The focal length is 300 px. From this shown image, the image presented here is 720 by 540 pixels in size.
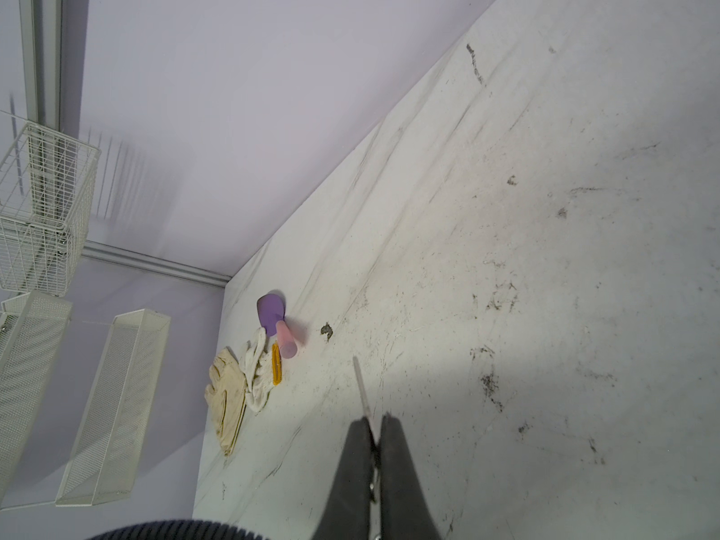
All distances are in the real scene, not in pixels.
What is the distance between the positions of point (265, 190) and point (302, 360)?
13.42 inches

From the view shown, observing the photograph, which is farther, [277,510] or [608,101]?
[277,510]

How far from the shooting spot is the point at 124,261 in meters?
0.81

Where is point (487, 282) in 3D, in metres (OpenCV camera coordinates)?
(0.115, 0.010, 0.268)

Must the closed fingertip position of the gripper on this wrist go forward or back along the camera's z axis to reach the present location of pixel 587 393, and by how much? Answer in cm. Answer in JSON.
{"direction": "forward", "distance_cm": 9.9}

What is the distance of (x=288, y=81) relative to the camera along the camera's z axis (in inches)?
17.15

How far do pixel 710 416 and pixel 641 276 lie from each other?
76mm

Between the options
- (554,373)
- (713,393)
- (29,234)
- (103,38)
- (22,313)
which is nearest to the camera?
(713,393)

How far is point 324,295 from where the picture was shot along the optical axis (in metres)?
0.48

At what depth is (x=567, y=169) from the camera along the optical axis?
23.5cm

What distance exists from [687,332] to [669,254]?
0.04 meters

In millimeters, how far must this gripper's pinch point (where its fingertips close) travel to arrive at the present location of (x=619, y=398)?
181

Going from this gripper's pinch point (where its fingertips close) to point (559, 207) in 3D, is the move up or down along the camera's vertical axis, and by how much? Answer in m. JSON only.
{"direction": "up", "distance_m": 0.094}

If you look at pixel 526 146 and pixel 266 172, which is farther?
pixel 266 172

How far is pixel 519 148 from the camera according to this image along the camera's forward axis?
10.73 inches

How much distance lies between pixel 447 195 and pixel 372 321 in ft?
0.54

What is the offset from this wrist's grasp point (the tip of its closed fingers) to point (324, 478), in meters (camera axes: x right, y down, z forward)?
(-0.045, 0.188, 0.281)

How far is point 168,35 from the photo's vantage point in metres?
0.38

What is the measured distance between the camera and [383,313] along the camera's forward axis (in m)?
0.36

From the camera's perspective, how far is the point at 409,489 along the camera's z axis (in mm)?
67

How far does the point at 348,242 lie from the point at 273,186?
0.26m

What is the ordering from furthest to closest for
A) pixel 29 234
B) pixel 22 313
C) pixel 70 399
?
pixel 29 234
pixel 70 399
pixel 22 313

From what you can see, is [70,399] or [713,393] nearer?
[713,393]

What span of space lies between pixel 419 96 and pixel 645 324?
0.35 metres

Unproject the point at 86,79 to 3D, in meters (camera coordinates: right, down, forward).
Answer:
(-0.380, -0.248, 0.430)

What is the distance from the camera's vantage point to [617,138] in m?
0.21

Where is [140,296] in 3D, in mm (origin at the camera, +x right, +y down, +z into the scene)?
(-566, 63, 812)
